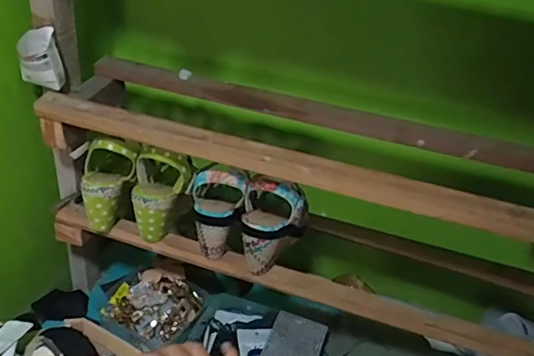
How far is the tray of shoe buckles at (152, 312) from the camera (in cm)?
93.6
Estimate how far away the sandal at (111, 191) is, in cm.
78.7
